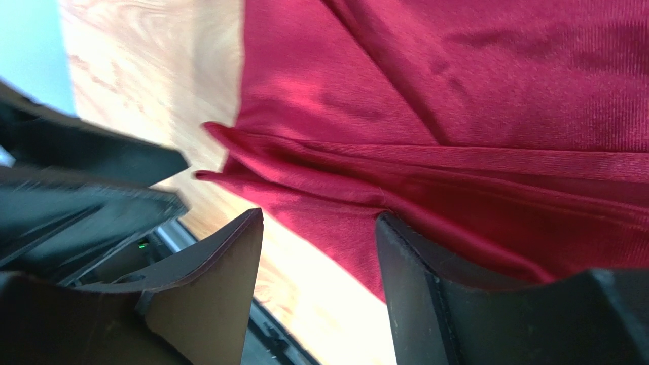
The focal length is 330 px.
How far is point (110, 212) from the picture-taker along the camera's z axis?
0.149 m

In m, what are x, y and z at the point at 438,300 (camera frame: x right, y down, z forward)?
(0.026, 0.026, 0.071)

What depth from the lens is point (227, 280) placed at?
9.6 centimetres

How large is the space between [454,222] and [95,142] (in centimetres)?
18.6

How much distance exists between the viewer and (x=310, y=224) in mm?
175

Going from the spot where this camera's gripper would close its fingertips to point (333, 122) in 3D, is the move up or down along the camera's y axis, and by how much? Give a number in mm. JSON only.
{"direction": "up", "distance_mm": 45}

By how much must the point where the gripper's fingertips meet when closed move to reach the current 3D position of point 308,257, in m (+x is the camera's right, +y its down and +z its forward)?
(-0.007, 0.030, 0.055)

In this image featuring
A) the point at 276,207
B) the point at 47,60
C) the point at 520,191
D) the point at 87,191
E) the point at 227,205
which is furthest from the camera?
the point at 47,60

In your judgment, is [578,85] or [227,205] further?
[227,205]

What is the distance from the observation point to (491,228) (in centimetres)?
11.8

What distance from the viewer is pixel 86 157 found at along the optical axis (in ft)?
0.590

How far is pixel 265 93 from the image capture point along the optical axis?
0.589 feet

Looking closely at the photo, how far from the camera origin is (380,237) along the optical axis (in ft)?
0.457

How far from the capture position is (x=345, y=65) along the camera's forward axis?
0.477 ft

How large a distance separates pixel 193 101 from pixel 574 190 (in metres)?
0.236

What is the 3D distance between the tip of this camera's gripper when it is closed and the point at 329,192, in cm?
1.6

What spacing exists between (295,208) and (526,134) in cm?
11.0

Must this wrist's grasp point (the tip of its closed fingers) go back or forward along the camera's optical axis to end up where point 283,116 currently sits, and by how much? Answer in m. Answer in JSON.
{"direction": "forward", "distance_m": 0.026}

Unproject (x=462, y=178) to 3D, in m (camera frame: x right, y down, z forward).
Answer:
(0.053, -0.001, 0.122)

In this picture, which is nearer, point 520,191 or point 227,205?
point 520,191

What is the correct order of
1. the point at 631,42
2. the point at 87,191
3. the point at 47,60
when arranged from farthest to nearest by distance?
the point at 47,60 > the point at 87,191 > the point at 631,42

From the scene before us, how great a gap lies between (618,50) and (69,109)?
2.044 feet

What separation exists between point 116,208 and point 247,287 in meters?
0.077

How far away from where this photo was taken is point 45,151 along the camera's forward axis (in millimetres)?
172

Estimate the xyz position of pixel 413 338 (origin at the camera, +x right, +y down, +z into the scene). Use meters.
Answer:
(0.026, 0.043, 0.090)

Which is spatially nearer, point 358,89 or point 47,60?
point 358,89

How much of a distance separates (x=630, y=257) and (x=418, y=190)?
0.067 metres
